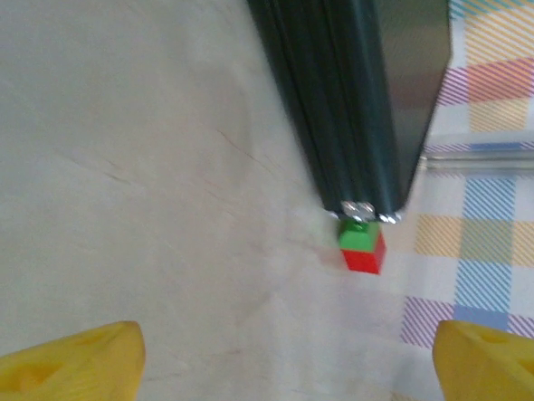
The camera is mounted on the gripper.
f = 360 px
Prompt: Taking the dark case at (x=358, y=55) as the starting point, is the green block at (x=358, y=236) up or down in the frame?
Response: down

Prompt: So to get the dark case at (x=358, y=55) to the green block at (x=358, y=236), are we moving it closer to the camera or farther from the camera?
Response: farther

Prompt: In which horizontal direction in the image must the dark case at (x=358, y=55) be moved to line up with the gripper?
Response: left

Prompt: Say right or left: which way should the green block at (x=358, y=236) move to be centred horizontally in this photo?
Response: left

